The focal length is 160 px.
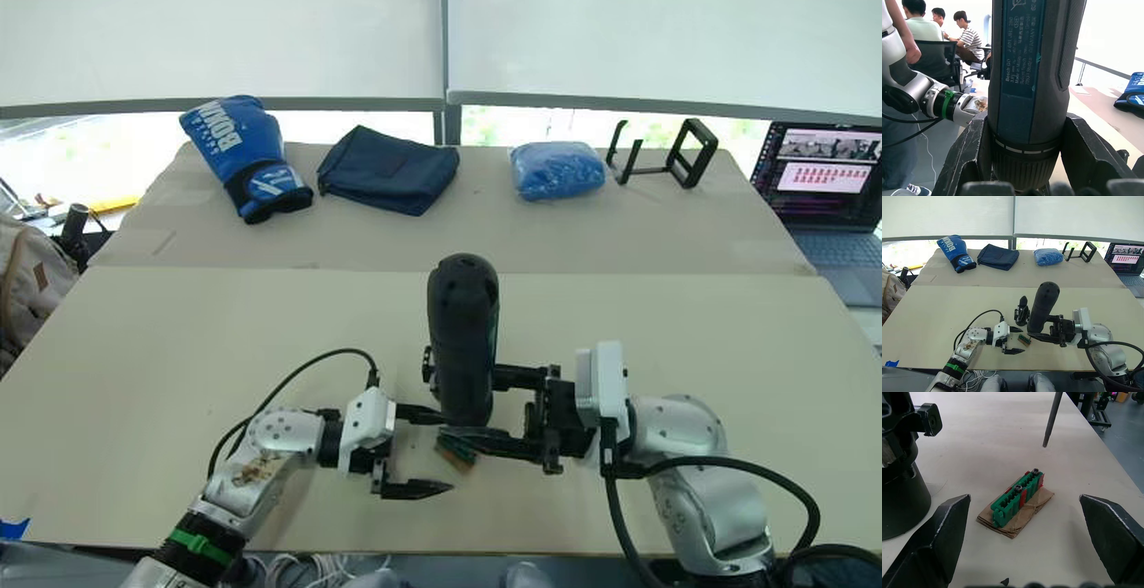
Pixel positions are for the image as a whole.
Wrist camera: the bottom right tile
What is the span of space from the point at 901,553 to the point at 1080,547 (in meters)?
0.087

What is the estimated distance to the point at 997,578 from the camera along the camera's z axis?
7.8cm

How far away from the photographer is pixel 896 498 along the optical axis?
3.12 inches

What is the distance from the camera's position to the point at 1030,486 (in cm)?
10.5

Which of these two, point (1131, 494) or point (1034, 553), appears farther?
point (1131, 494)

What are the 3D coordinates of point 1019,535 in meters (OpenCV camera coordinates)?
(0.005, 0.029, 0.096)

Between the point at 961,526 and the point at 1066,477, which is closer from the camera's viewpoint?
the point at 961,526

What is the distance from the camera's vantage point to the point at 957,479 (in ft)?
0.422

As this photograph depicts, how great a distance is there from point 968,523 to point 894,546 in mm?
43

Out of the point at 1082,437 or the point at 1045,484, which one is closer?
the point at 1045,484

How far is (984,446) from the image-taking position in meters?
0.165

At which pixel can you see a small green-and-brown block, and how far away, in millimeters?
(1019, 496), 97 millimeters

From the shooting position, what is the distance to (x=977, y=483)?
0.412ft

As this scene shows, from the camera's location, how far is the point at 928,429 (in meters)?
0.072

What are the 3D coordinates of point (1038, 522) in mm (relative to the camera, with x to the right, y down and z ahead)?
(17, 22, 102)

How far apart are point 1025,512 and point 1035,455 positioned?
0.234ft

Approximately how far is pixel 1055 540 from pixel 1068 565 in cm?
1.5

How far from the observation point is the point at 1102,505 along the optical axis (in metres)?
0.076
